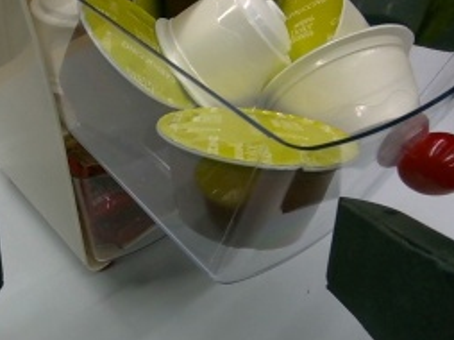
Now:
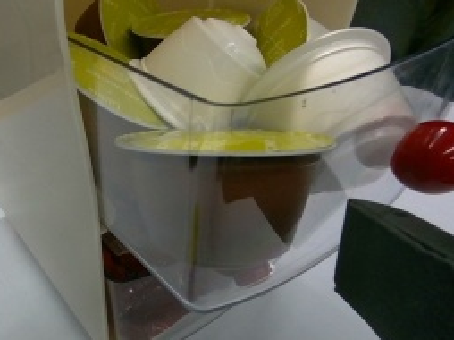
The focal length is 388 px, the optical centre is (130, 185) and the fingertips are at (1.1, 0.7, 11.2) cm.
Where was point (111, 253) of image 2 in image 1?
[79, 162]
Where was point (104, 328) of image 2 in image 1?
[77, 227]
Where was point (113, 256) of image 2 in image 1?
[80, 165]
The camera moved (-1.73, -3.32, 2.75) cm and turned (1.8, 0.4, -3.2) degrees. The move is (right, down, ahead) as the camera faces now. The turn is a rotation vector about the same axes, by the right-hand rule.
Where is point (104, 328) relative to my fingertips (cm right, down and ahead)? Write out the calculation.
In image 1: (77, 227)
Lens distortion: small
Without the rotation = (77, 227) rotated by (-1.8, -0.4, 3.2) degrees = (71, 236)
Shift in y = 236 - 328 = -92 px
Pixels from centre = 236 - 185 = 51 px
Depth = (focal length * move down - pixels from centre * move ahead) / shift = (388 * (-3.32) - 51 * 2.75) / (-92) = (-1288.16 - 140.25) / (-92) = -1428.41 / (-92) = 15.5 cm
Right of the camera = (x - centre x) * depth / focal length = (104 - 130) * 15.5 / 388 = -1.0 cm
Down from the camera = (y - centre y) * depth / focal length = (328 - 185) * 15.5 / 388 = 5.7 cm
Offset = (right, down, depth) - fingertips = (-1.0, 5.7, 15.5) - (1.1, 0.7, 11.2) = (-2.1, 5.0, 4.3) cm
Between the fingers? no
